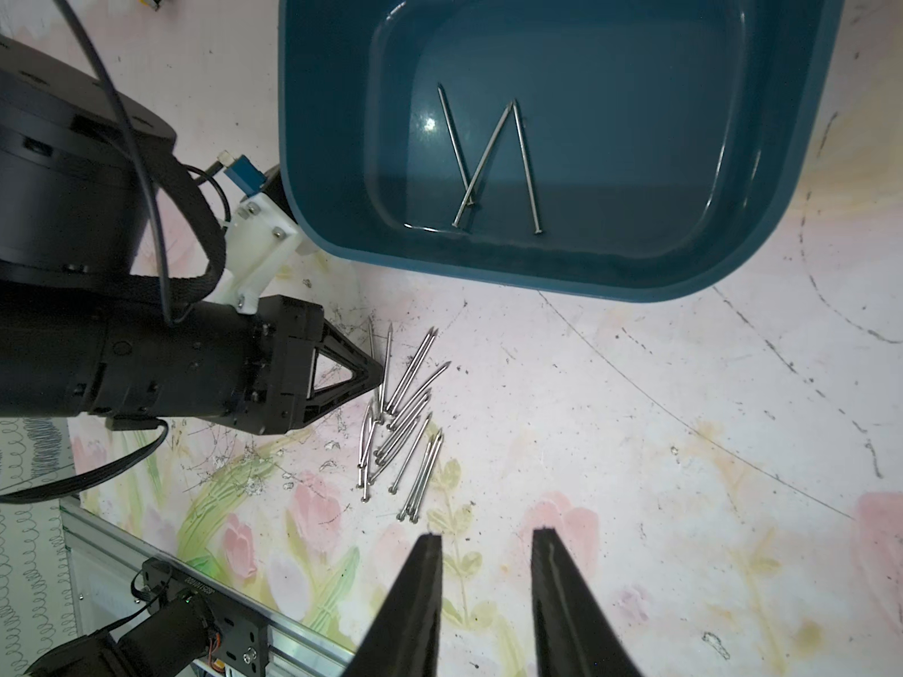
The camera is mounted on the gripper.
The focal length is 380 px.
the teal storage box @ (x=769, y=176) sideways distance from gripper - 10.7 cm right
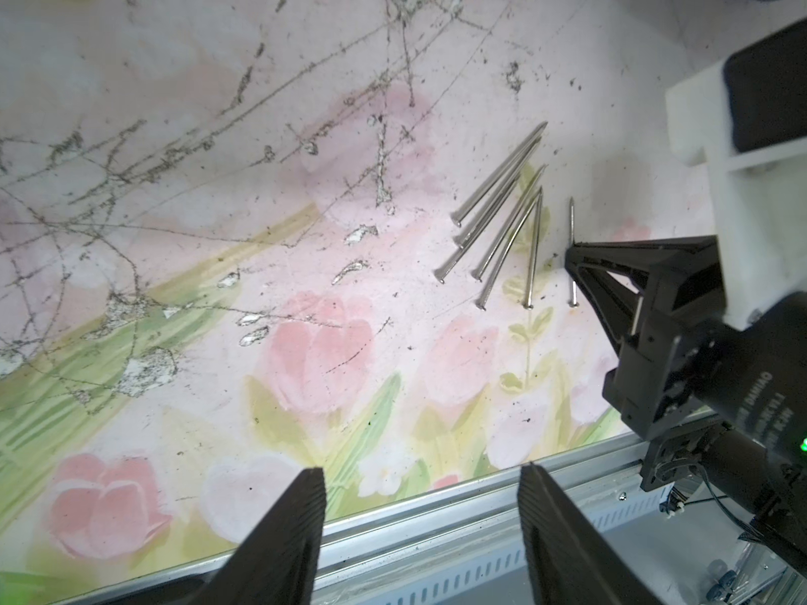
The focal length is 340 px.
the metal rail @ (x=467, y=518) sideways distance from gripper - 4.0 cm right
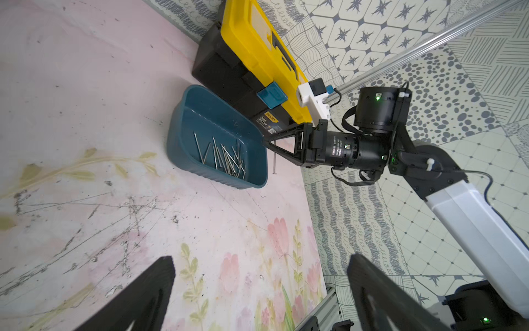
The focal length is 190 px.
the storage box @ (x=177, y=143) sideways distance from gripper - 13.5 cm left
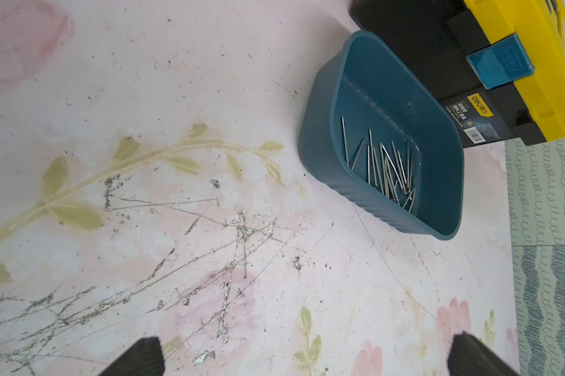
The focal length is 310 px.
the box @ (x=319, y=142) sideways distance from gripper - 1.3 cm right
